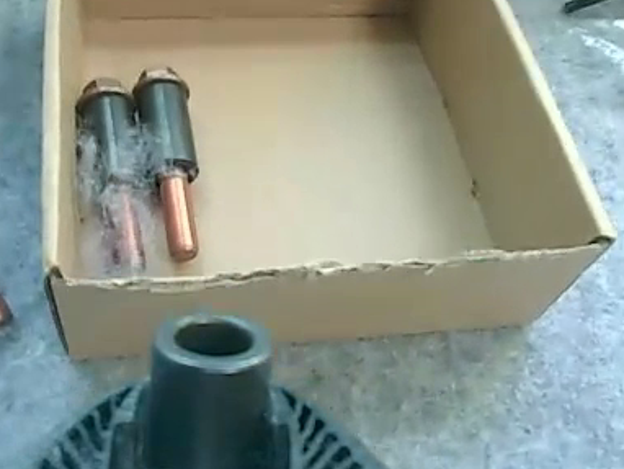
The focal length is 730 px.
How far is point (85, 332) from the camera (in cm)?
20.5
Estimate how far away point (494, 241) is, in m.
0.26
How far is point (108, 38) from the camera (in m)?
0.29
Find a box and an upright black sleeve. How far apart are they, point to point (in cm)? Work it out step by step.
Box: at (324, 286), depth ≈ 19.8 cm
Upright black sleeve: at (211, 361), depth ≈ 10.9 cm
Gap across the image ≈ 2.8 cm
Depth gap = 19.8 - 10.9 = 8.9 cm
Straight-line distance = √(gap across the image² + depth gap²) = √(2.8² + 8.9²) = 9.3 cm
